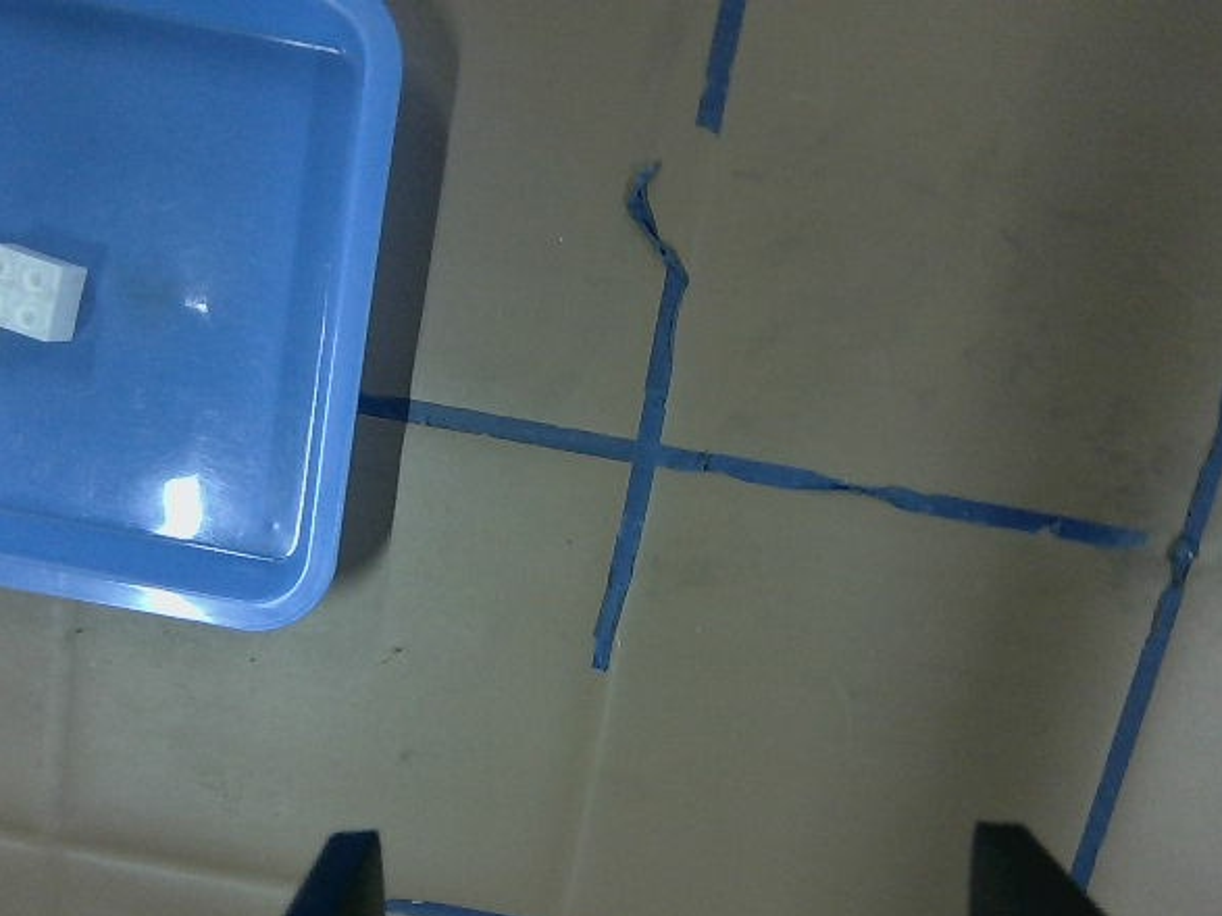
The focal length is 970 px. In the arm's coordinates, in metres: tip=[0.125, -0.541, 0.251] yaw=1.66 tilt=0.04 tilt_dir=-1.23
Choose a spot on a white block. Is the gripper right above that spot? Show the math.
White block: pixel (28, 292)
Going straight down, the gripper lands at: (651, 556)
Error right in the image ≈ -0.252 m
Error up in the image ≈ 0.119 m
Image right, in the arm's axes = (cos(yaw), sin(yaw)) = (cos(1.66), sin(1.66)) = (-0.089, 0.996)
Image up, in the arm's axes = (-sin(yaw), cos(yaw)) = (-0.996, -0.089)
Move = error right * image right + error up * image up = -0.252 * (-0.089, 0.996) + 0.119 * (-0.996, -0.089) = (-0.096, -0.262) m
Target = tip + move = (0.125, -0.541) + (-0.096, -0.262) = (0.029, -0.803) m
Length of the move = sqrt((-0.096)^2 + (-0.262)^2) = 0.279 m
Lined up (within 0.02 m)? 0.279 >= 0.02, so no
